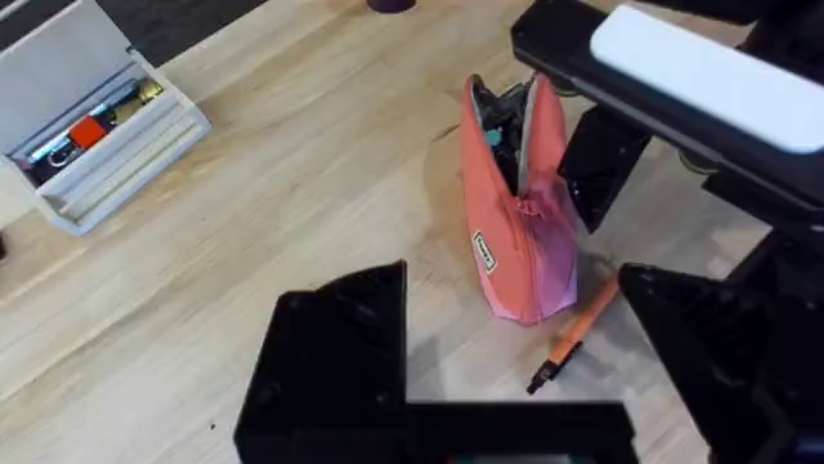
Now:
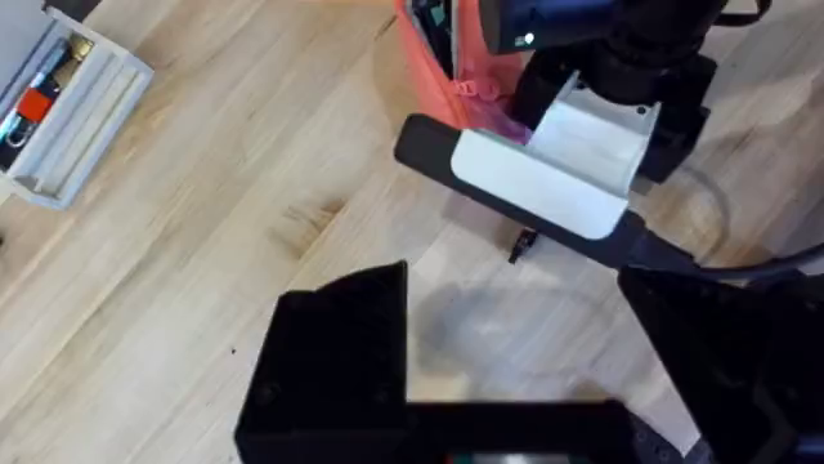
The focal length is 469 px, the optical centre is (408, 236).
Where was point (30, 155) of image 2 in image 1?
[66, 177]
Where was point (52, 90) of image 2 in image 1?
[108, 122]
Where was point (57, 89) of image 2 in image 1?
[113, 122]
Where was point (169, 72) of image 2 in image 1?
[225, 130]
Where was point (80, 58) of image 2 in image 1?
[145, 99]
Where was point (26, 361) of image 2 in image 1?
out of view
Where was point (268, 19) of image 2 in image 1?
[332, 104]
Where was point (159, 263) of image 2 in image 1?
[161, 313]
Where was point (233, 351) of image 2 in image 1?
[212, 426]
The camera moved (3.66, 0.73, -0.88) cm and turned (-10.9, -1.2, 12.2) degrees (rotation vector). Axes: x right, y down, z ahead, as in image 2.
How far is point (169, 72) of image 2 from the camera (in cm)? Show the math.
Same point in image 1: (225, 130)
Lens distortion: small
With the camera's turn undone = (225, 130) rotated by (10.9, 1.2, -12.2) degrees = (198, 76)
Shift in x = 198 - 169 = 29 px
Pixels from centre = 198 - 408 = -210 px
Depth = (focal length * move right - pixels from centre * move ahead) / shift = (469 * 3.66 - (-210) * (-0.88)) / 29 = (1716.54 - 184.8) / 29 = 1531.74 / 29 = 52.8 cm
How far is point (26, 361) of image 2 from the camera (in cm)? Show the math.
Same point in image 1: out of view, so can't triangulate
Depth: about 48.9 cm
